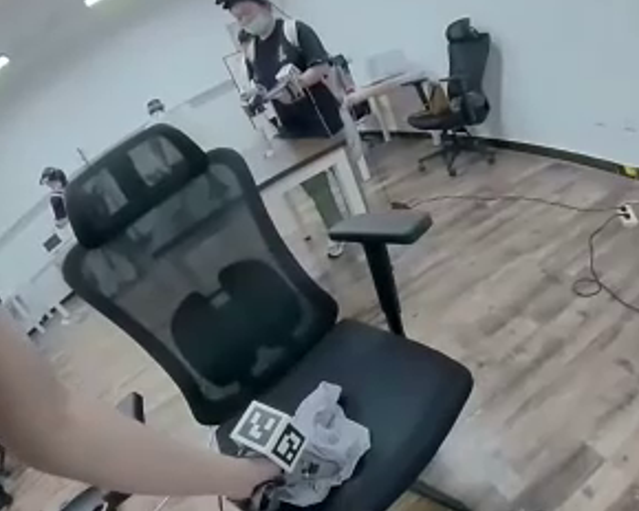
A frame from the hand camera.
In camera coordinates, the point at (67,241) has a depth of 13.0 feet.
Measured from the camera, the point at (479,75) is 8.3 feet away.
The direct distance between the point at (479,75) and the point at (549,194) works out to 4.1 feet.
